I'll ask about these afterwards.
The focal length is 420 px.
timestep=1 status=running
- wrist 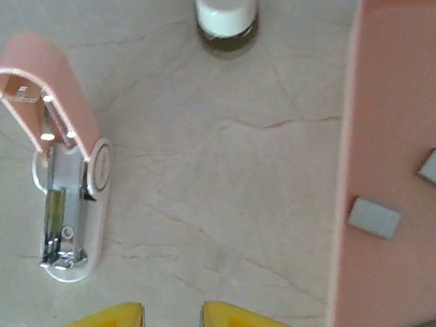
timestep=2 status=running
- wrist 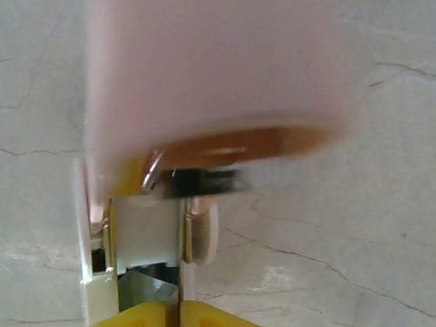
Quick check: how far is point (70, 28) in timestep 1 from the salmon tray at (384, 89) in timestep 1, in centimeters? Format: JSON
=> {"answer_cm": 14.4}
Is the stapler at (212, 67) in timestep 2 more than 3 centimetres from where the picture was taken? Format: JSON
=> {"answer": true}
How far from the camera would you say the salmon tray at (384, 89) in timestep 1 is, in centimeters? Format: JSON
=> {"answer_cm": 18.5}
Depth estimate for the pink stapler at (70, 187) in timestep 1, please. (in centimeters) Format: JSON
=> {"answer_cm": 17.2}
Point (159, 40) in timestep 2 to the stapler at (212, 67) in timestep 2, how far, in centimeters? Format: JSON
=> {"answer_cm": 1.2}
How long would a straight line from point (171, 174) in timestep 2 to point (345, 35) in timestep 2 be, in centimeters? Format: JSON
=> {"answer_cm": 5.1}
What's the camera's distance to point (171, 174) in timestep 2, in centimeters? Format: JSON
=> {"answer_cm": 8.1}
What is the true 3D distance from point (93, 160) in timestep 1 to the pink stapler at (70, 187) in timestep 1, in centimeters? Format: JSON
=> {"answer_cm": 1.7}
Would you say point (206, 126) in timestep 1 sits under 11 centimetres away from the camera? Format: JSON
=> {"answer": false}
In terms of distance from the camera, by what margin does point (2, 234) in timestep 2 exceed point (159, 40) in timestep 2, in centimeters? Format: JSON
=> {"answer_cm": 2.6}
